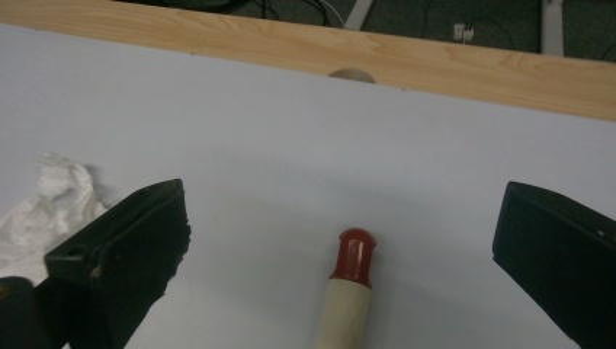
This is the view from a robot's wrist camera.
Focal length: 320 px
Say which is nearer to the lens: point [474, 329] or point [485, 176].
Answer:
point [474, 329]
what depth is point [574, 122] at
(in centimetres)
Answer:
about 23.1cm
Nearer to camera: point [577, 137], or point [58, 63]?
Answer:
point [577, 137]
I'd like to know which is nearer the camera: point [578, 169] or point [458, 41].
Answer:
point [578, 169]
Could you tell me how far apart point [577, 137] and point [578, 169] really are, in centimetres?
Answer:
about 2.9cm
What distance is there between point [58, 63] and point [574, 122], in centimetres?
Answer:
about 45.8cm
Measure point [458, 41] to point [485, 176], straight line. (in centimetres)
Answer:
about 128.9cm
